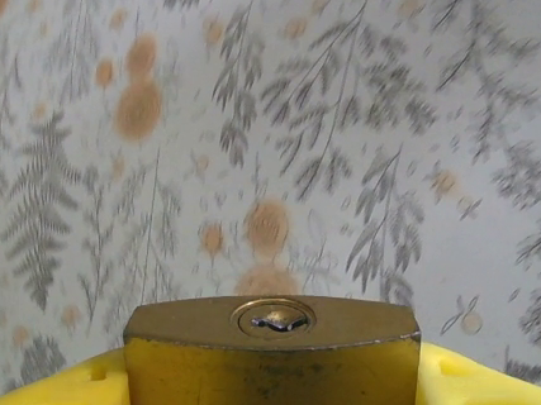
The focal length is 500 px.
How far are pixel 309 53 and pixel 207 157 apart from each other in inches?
3.48

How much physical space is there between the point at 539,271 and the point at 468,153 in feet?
0.20

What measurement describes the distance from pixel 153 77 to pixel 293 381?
12.18 inches

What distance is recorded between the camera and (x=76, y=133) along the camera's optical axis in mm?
383

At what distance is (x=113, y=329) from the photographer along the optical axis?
1.060 feet

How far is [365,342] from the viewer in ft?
0.25

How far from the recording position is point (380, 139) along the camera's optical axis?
0.823 ft

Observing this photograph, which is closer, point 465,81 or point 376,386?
point 376,386

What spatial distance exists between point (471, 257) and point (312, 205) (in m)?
0.08

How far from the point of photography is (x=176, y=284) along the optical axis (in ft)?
0.99

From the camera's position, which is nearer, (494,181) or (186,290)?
(494,181)

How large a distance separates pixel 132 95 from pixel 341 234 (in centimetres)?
19.6

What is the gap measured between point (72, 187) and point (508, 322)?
30.7cm

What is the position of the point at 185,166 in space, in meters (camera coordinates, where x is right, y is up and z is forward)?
(-0.055, 0.023, 0.317)

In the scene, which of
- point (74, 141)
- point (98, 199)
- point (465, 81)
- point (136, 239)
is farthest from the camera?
point (74, 141)

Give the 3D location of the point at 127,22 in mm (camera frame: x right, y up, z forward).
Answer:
(-110, 139, 376)

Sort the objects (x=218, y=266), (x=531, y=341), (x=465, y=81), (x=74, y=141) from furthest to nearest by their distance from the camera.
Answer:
(x=74, y=141) → (x=218, y=266) → (x=465, y=81) → (x=531, y=341)

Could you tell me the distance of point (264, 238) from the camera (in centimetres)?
27.6

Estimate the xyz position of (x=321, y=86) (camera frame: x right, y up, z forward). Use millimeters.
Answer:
(28, 65, 275)

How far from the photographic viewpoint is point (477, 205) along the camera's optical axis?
22.1 cm

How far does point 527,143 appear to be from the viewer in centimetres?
21.5

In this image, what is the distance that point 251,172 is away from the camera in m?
0.29
